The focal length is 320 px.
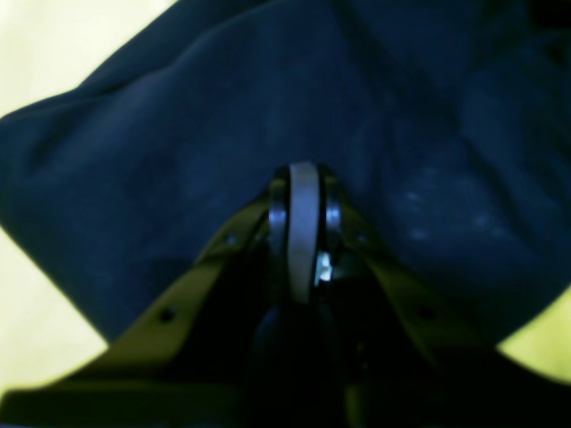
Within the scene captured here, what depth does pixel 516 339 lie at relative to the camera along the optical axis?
0.170 meters

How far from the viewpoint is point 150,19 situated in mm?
139

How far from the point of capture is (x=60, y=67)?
5.07 inches

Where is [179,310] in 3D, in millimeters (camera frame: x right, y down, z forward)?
(-21, 19, 66)

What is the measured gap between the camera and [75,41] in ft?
0.429

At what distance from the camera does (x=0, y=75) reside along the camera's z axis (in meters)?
0.122

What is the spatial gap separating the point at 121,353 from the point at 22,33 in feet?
0.445

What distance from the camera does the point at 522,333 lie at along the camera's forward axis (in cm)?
17.1

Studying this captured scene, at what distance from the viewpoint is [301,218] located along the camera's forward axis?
97 millimetres

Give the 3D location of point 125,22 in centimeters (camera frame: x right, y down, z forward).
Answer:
(-6.6, -7.9, 13.6)

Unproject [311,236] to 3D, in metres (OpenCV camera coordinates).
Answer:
(0.008, 0.007, 0.096)

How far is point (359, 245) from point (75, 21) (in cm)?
14.2

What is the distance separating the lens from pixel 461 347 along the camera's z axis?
0.183 feet

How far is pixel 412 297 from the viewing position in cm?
6.7
